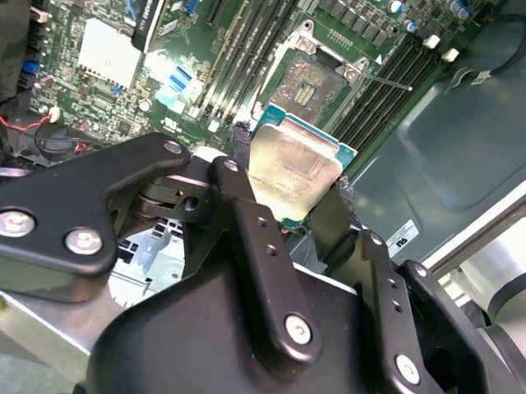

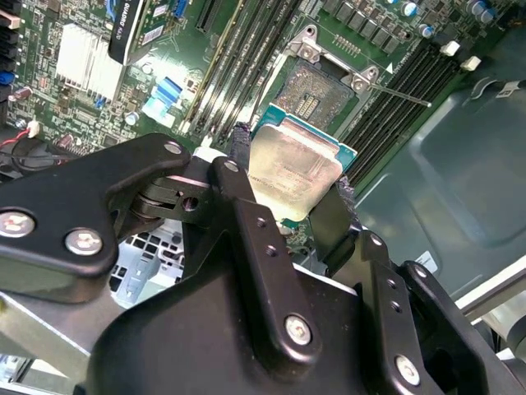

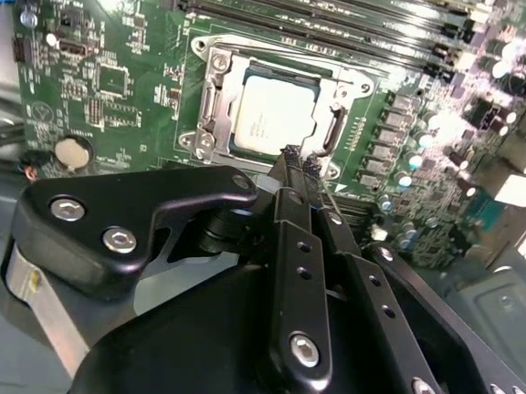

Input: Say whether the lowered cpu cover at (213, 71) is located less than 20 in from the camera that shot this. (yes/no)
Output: yes
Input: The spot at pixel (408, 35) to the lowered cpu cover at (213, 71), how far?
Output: 4.1 in
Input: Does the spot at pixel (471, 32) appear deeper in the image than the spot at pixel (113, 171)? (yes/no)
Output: no
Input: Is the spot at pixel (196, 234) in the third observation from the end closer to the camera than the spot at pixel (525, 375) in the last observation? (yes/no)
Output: yes
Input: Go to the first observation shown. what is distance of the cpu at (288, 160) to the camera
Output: 5.6 in
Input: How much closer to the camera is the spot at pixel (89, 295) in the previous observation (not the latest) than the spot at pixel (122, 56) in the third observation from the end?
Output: 8.1 in
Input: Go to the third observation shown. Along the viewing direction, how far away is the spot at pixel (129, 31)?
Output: 7.4 in
